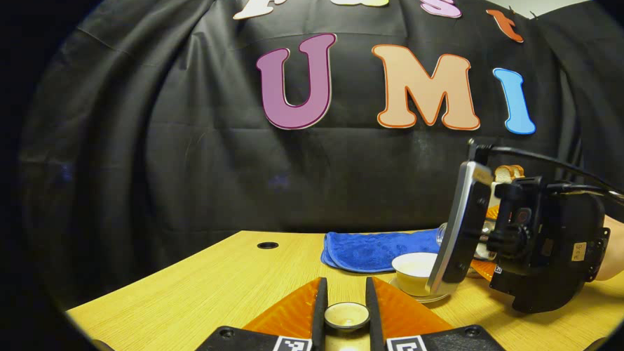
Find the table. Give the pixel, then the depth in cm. (200,290), 26 centimeters
